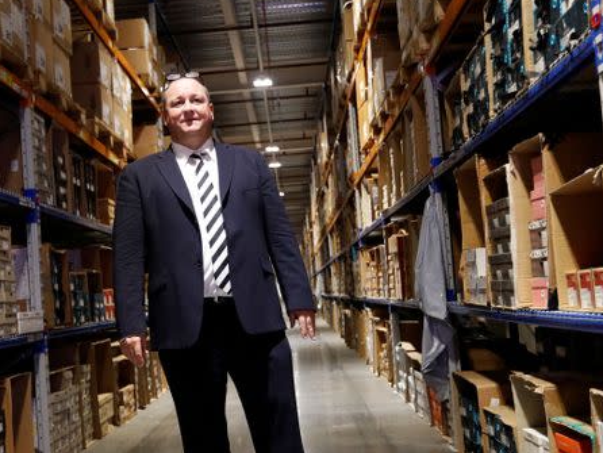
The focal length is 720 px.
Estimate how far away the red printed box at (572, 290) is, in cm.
257.3
